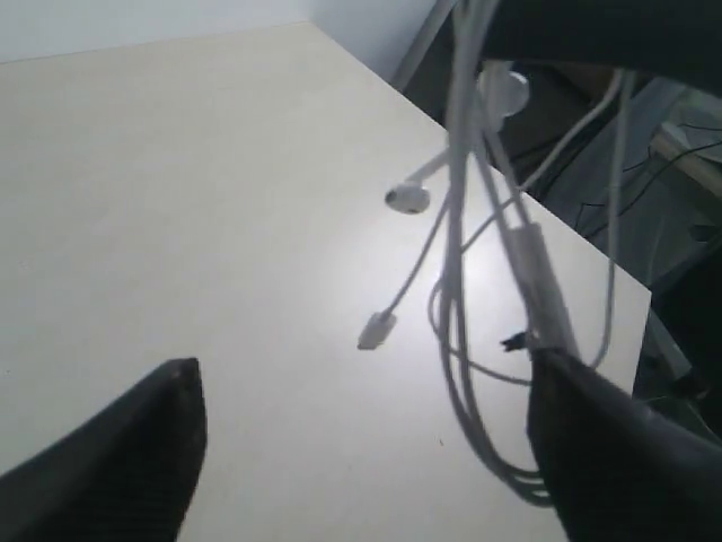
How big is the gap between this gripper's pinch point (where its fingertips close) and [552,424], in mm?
38

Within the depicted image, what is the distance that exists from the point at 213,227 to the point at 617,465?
1.518 ft

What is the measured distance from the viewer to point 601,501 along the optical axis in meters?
0.089

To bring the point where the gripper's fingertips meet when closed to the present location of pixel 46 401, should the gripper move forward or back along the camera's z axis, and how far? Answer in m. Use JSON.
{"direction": "forward", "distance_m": 0.229}

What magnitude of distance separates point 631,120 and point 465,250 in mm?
1629

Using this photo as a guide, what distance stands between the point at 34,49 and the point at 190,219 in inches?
9.41

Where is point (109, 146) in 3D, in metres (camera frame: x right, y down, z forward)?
(-0.232, -0.093, 0.522)

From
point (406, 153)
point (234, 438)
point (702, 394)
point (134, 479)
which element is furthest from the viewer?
point (702, 394)

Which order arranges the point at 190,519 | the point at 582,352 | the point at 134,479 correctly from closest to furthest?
the point at 134,479 < the point at 190,519 < the point at 582,352

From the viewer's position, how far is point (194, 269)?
46.8 centimetres

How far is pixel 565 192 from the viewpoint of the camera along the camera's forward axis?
2087 mm

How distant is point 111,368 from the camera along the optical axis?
381 millimetres

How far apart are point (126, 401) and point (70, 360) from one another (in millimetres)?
320

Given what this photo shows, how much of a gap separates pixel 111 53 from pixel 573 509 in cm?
65.7

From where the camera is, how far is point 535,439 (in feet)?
0.380

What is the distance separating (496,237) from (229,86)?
38.7cm

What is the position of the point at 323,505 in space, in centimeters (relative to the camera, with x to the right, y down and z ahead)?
(-2.4, 17.7, 38.2)

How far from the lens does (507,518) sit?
0.441 metres

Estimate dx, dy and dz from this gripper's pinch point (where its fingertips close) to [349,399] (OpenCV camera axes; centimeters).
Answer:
(-1.0, 9.2, 33.0)

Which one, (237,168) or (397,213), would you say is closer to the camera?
(237,168)

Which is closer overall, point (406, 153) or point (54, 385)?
point (54, 385)

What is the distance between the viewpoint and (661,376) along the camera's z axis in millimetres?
1853

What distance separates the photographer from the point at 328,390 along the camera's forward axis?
447mm

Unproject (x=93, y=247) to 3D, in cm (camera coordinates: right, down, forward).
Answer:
(-20.9, 0.2, 43.9)

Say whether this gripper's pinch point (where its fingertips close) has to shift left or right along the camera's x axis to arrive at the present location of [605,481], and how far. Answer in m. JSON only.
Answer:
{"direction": "right", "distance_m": 0.037}

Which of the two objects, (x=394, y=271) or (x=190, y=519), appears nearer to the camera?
(x=190, y=519)

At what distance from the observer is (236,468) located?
0.372 m
